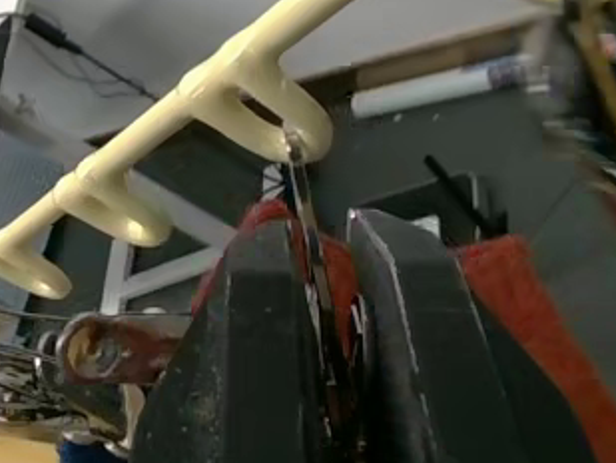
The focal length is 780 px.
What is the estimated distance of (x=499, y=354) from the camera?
0.073 metres

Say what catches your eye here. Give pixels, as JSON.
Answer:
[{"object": "hanger clip", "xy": [306, 204]}]

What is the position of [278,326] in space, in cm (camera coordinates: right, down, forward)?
(-0.3, 0.9, 7.2)

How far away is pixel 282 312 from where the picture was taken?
0.074 meters

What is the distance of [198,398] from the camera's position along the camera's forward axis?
6.7cm

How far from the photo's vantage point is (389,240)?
8.8 centimetres

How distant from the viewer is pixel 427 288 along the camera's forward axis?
79mm

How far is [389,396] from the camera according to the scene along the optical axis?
72mm

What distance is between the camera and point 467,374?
0.069 metres

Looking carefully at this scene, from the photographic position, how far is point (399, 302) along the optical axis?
0.076m
